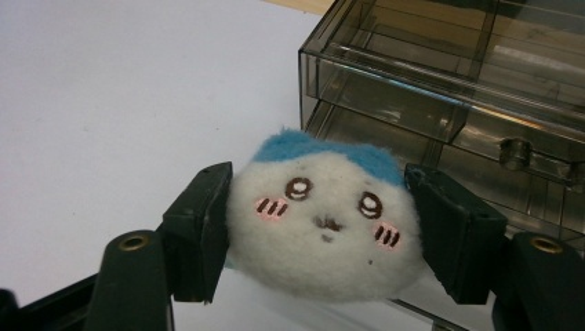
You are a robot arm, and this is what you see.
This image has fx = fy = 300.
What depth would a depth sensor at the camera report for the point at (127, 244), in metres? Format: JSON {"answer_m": 0.063}
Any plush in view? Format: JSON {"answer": true}
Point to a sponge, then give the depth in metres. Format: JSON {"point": null, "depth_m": null}
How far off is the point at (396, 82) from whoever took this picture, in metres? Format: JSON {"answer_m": 0.130}
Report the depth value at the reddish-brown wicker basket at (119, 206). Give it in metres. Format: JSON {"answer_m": null}
